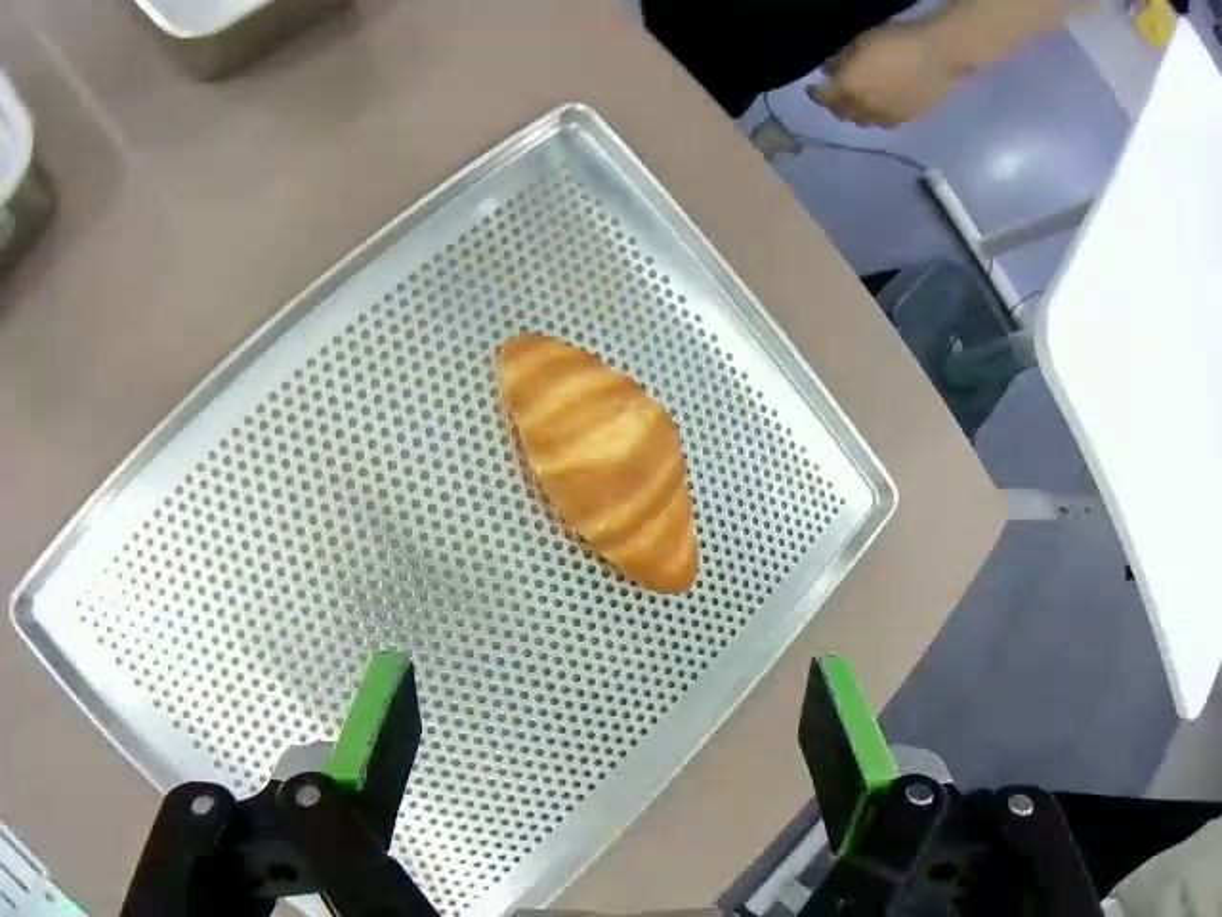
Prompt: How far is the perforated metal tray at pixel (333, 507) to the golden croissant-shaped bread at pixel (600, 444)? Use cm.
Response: 12.9

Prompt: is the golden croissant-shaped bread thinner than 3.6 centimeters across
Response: no

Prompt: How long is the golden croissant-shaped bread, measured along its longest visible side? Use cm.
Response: 13.5

